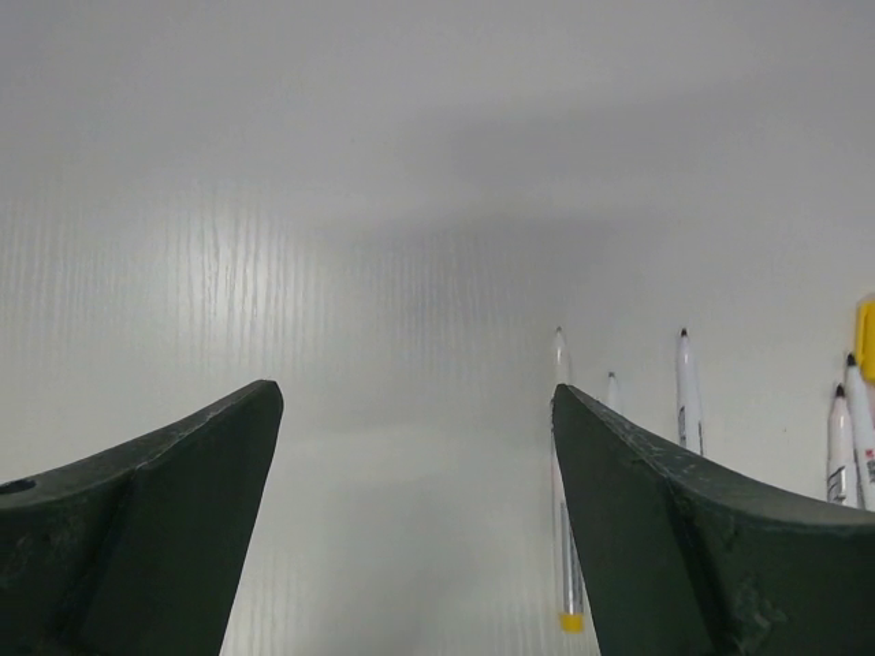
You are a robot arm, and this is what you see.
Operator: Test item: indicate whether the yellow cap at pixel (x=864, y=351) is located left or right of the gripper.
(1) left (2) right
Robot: 2
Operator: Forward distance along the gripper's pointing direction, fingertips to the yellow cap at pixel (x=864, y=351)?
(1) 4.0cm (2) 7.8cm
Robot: 2
